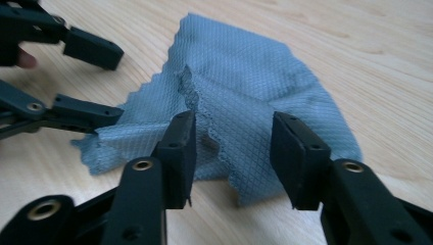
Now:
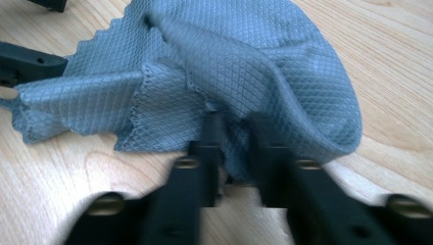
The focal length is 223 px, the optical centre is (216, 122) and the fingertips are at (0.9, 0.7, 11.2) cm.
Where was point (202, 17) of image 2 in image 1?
[225, 73]
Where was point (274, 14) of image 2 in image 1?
[282, 69]
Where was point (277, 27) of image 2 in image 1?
[285, 78]
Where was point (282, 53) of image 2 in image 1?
[289, 103]
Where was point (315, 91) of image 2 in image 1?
[319, 130]
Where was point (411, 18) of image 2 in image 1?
[401, 64]
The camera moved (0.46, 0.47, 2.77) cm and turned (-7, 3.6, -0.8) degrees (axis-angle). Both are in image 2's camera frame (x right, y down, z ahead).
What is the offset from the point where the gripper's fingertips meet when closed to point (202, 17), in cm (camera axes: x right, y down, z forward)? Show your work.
Match in image 1: (225, 73)
Lens distortion: small
With the camera's turn undone = (225, 73) rotated by (7, -3.6, 0.8) degrees = (212, 44)
Disparity in y = 44 - 17 = 27 px
Pixels from centre = 44 - 122 = -78 px
Depth = (focal length × move down - pixels from centre × move ahead) / disparity = (223 × 0.47 - (-78) × 2.77) / 27 = (104.81 - (-216.06)) / 27 = 320.87 / 27 = 11.9 cm
Right of the camera = (x - centre x) × depth / focal length = (202 - 216) × 11.9 / 223 = -0.7 cm
Down from the camera = (y - centre y) × depth / focal length = (17 - 122) × 11.9 / 223 = -5.6 cm
From the fingertips = (right, down, depth) - fingertips = (-0.7, -5.6, 11.9) - (0.9, 0.7, 11.2) = (-1.6, -6.3, 0.7) cm
Would closing now pinch that exact spot? no
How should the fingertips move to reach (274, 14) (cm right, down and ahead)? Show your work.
Match in image 1: (282, 69)
Lens distortion: small
With the camera's turn undone = (282, 69) rotated by (7, -3.6, 0.8) degrees = (270, 41)
Disparity in y = 41 - 14 = 27 px
Pixels from centre = 41 - 122 = -81 px
Depth = (focal length × move down - pixels from centre × move ahead) / disparity = (223 × 0.47 - (-81) × 2.77) / 27 = (104.81 - (-224.37)) / 27 = 329.18 / 27 = 12.2 cm
Right of the camera = (x - centre x) × depth / focal length = (274 - 216) × 12.2 / 223 = 3.2 cm
Down from the camera = (y - centre y) × depth / focal length = (14 - 122) × 12.2 / 223 = -5.9 cm
From the fingertips = (right, down, depth) - fingertips = (3.2, -5.9, 12.2) - (0.9, 0.7, 11.2) = (2.3, -6.6, 1.0) cm
Would closing now pinch that exact spot? no
